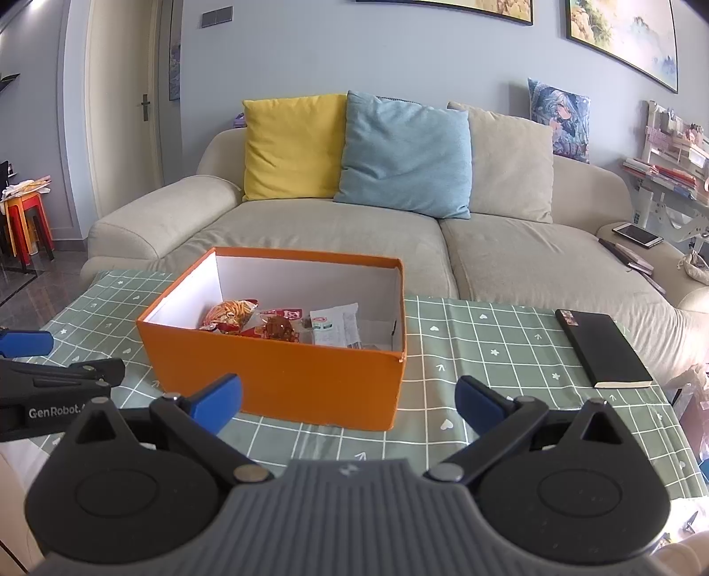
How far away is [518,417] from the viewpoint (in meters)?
0.076

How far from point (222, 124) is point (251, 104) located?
41.9 cm

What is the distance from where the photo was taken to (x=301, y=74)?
4.000ft

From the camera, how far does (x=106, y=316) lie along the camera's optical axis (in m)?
0.510

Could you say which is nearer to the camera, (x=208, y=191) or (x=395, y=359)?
(x=395, y=359)

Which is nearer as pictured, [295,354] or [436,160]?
[295,354]

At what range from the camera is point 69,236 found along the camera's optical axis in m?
1.755

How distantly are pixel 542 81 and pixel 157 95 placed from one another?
2890 mm

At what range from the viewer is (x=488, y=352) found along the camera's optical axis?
474mm

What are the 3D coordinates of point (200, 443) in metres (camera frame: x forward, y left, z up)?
(0.064, 0.033, -0.032)

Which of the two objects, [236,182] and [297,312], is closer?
[297,312]

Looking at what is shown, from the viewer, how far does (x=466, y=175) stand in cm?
98.6

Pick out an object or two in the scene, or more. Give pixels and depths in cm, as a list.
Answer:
- tablecloth (487, 354): 46.9 cm
- orange box (283, 376): 32.0 cm
- white packet (334, 330): 39.9 cm
- beige sofa (354, 239): 80.7 cm
- red chip bag (228, 314): 44.6 cm
- red meat snack (277, 328): 44.5 cm

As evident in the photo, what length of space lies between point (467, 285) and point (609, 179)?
1.116m

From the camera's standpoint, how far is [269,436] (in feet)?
1.112

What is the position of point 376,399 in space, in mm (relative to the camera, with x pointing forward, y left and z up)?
(324, -27, -101)

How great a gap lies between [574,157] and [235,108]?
1.575m

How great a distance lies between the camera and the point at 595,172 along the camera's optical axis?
1086 mm
